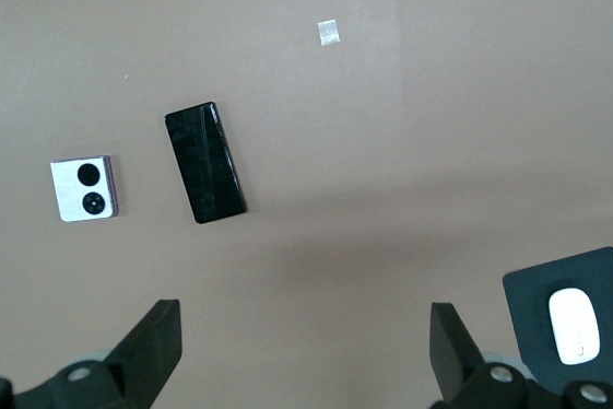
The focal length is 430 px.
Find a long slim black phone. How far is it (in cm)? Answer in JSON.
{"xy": [205, 161], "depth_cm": 57.2}
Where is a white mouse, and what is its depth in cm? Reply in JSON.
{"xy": [574, 325], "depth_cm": 57.4}
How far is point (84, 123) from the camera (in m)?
0.577
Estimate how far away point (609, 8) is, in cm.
54.4
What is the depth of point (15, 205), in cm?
59.2
